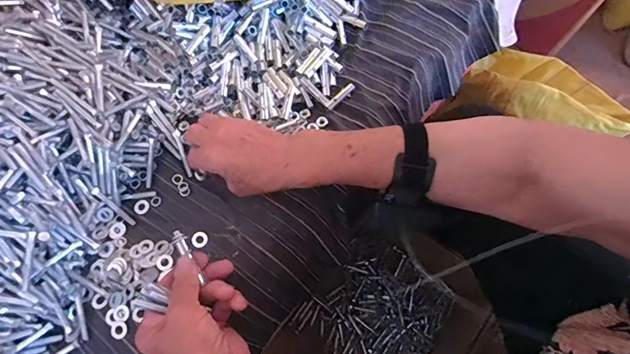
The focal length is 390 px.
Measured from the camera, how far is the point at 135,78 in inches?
18.11

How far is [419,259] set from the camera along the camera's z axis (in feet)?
2.66

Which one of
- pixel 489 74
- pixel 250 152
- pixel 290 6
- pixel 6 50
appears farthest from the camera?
pixel 489 74

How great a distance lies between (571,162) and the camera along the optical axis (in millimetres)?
313

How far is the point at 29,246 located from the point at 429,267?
68.2cm

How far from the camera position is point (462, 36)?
521 millimetres

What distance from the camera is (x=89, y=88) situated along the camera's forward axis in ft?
1.42

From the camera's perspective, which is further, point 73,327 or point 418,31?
point 418,31

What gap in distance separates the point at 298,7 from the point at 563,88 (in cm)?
55.9

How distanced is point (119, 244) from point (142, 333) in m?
0.14

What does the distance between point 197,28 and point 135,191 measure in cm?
21.3

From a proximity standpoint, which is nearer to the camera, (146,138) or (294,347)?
(146,138)

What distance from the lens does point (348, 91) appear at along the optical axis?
469 mm

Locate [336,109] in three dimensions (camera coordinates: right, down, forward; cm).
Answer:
(2.6, -8.3, 47.4)

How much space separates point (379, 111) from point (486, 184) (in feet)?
0.55

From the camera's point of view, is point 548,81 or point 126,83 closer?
point 126,83

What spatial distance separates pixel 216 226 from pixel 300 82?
200mm

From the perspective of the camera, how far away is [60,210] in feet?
1.31

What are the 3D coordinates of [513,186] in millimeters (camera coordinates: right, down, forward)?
(176, 9, 343)

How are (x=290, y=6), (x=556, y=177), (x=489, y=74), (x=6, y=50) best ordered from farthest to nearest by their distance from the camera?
(x=489, y=74)
(x=290, y=6)
(x=6, y=50)
(x=556, y=177)

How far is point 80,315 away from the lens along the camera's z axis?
0.39 metres

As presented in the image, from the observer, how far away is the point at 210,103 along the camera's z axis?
1.563ft

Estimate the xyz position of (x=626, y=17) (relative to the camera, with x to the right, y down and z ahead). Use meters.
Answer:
(0.945, -0.485, 1.173)
